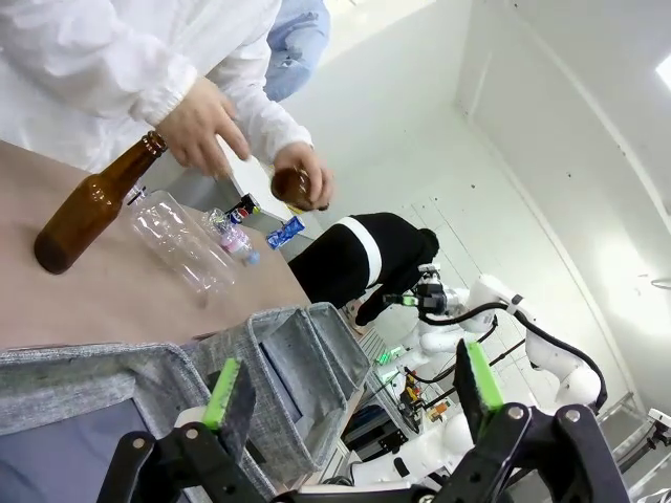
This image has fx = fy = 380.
Which is closer: the spot at pixel (213, 416), the spot at pixel (167, 121)? spot at pixel (213, 416)
What distance is the spot at pixel (542, 394) from the camera at? (Unit: mm) Just the number. 3182
Can you tell me whether the spot at pixel (279, 263) or the spot at pixel (380, 124) is closer to the camera? spot at pixel (279, 263)
what is distance of the spot at pixel (212, 51) to the camera
(Unit: mm) Just the number. 533
Tell me the distance from the viewpoint to the spot at pixel (477, 96). (Unit: mm) Just the number. 2789
